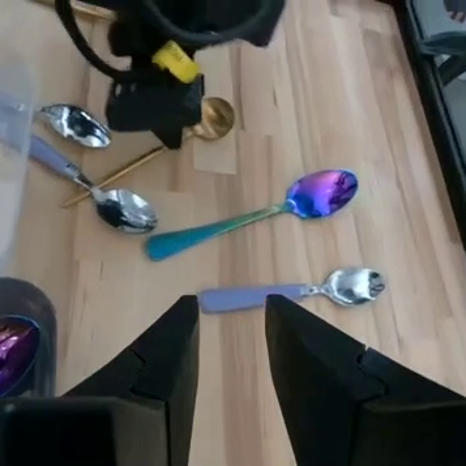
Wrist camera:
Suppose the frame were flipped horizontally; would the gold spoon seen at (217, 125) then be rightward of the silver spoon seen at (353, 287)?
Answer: Yes
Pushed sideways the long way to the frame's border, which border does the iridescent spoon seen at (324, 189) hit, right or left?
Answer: Left
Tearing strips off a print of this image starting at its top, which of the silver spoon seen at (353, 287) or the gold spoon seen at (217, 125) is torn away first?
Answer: The gold spoon
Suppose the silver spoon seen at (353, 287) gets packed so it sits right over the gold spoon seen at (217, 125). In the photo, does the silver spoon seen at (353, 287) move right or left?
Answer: Left
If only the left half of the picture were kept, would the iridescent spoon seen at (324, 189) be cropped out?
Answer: Yes
